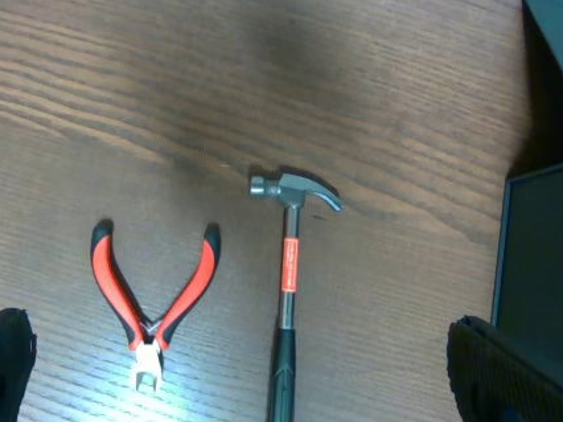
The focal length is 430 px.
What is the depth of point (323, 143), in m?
0.32
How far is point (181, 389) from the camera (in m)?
0.28
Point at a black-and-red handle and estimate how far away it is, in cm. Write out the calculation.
Location: (204, 275)
Edges: (162, 349), (219, 234)
Span in the image = √((219 - 162)² + (349 - 234)²) = 128 px
Physical span ≈ 8.2 cm
Distance from the camera = focal length × physical span / span in the image = 430 × 8.2 / 128 = 27.5 cm
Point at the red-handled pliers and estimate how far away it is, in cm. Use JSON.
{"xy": [148, 334], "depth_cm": 27.6}
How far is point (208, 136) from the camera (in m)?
0.31
